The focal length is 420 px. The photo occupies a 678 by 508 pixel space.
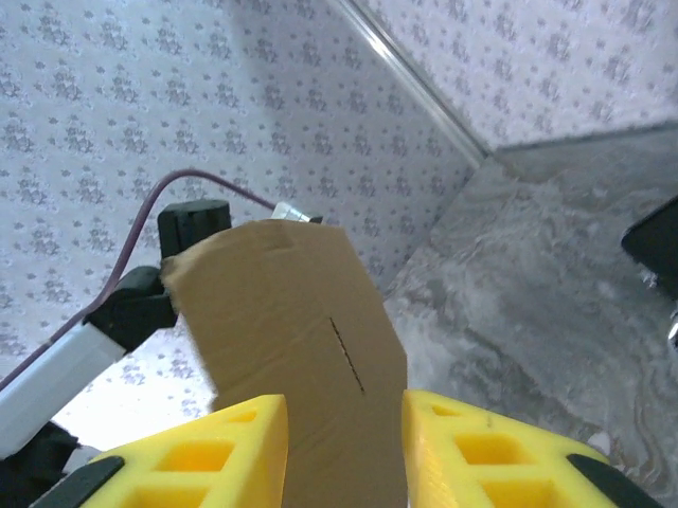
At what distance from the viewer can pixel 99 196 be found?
720 millimetres

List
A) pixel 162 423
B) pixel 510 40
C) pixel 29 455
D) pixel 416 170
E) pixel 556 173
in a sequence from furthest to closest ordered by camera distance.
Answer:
1. pixel 416 170
2. pixel 162 423
3. pixel 556 173
4. pixel 510 40
5. pixel 29 455

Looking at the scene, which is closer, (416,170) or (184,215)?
(184,215)

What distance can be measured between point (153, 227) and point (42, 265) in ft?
0.623

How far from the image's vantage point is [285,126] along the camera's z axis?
31.98 inches

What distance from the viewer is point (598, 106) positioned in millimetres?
639

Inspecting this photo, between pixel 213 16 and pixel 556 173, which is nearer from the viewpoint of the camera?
pixel 556 173

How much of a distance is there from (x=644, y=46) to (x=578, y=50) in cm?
8.3

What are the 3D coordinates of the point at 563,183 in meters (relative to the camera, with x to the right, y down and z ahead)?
(0.360, -0.115, 0.664)

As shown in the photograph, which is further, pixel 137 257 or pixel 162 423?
pixel 162 423

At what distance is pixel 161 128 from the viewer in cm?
74.0

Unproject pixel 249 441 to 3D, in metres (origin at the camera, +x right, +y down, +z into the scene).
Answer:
(-0.015, 0.031, 0.067)

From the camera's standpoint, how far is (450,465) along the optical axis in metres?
0.061

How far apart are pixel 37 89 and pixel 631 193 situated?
915 millimetres

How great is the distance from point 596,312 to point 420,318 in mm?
299

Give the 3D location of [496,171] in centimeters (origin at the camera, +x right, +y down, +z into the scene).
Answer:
(31.9, -16.9, 84.3)

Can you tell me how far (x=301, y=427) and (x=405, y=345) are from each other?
0.593 meters

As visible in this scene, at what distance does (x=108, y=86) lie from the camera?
0.705 metres

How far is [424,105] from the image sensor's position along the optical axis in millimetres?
901

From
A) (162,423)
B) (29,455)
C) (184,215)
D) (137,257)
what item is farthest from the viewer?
(162,423)

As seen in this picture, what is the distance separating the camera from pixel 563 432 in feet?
1.368

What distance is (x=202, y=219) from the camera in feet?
1.321

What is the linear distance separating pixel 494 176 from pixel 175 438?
0.867 meters
